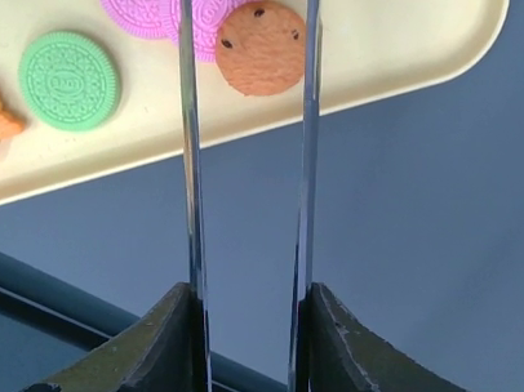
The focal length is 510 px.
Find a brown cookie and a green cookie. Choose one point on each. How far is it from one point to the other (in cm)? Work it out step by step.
Brown cookie: pixel (258, 45), depth: about 21.6 cm
Green cookie: pixel (66, 79), depth: about 22.4 cm
Gap in the image plane: about 8.6 cm
Depth gap = 22.4 - 21.6 = 0.8 cm
Total distance = sqrt(gap in the image plane^2 + depth gap^2) = sqrt(8.6^2 + 0.8^2) = 8.6 cm
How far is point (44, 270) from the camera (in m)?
0.272
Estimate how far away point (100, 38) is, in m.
0.225
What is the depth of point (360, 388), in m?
0.075
